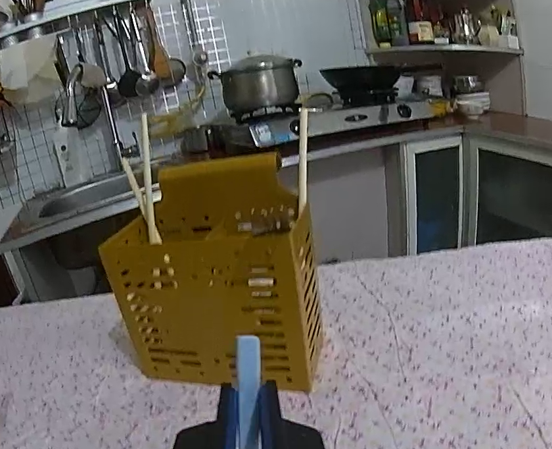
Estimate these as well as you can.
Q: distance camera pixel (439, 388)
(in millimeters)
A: 269 mm
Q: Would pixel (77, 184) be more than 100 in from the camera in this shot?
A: nope
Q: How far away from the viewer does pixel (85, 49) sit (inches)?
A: 49.5 in
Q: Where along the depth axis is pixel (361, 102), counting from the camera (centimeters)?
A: 141.1 cm
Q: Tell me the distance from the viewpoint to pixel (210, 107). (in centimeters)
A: 154.8 cm
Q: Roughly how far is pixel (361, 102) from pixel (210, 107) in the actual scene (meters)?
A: 0.577 m
